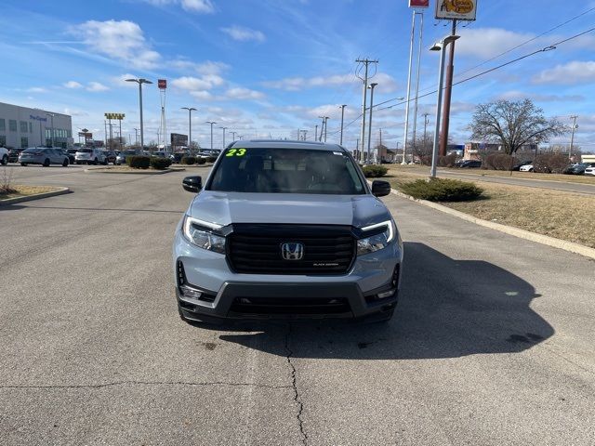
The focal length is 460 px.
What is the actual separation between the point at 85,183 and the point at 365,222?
791 inches

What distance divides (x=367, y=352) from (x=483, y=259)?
14.6 ft

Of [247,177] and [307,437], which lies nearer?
[307,437]

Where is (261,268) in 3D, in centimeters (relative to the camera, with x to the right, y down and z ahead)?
(-28, 36, 364)

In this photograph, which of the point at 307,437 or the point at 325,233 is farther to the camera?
the point at 325,233

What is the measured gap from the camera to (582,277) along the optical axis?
656cm

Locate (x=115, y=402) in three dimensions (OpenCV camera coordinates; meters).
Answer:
(-1.21, 1.19, 3.05)

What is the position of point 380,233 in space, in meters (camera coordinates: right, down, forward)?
(0.71, 0.09, 3.94)

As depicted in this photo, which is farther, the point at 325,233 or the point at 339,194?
the point at 339,194

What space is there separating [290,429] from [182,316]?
1559 mm

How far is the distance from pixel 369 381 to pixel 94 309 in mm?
2971

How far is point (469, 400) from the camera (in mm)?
3199

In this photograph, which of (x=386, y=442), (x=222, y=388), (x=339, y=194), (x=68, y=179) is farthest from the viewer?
(x=68, y=179)

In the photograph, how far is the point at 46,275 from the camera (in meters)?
5.98

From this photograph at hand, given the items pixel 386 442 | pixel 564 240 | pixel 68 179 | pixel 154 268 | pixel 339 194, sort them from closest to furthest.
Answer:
pixel 386 442
pixel 339 194
pixel 154 268
pixel 564 240
pixel 68 179

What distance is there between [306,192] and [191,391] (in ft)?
7.65

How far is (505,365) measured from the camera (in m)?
3.73

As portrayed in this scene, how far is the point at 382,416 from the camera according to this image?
9.76 feet

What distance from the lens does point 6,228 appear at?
923 cm

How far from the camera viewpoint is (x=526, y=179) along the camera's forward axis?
3362 centimetres

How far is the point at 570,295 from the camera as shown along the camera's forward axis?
5.67 metres

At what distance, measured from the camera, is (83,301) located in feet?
16.4

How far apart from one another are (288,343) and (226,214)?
1.27 m
